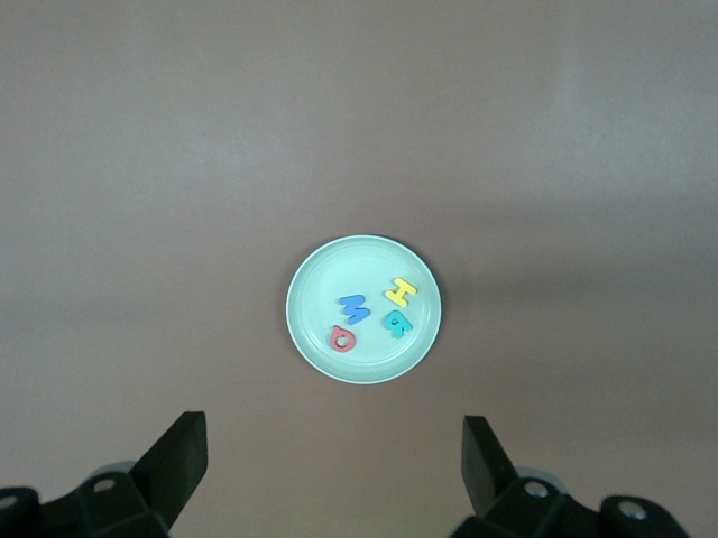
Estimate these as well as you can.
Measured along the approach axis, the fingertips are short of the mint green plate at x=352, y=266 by 411 mm.
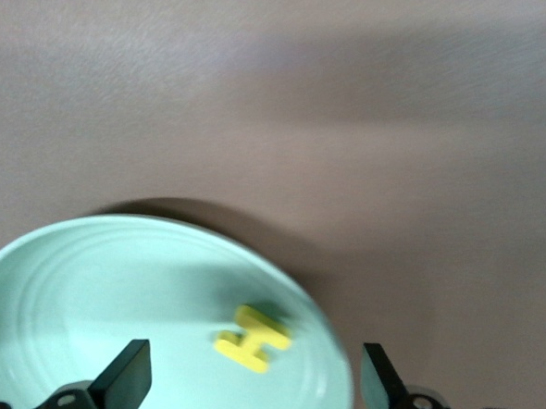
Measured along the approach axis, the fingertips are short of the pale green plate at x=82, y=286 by 27 mm.
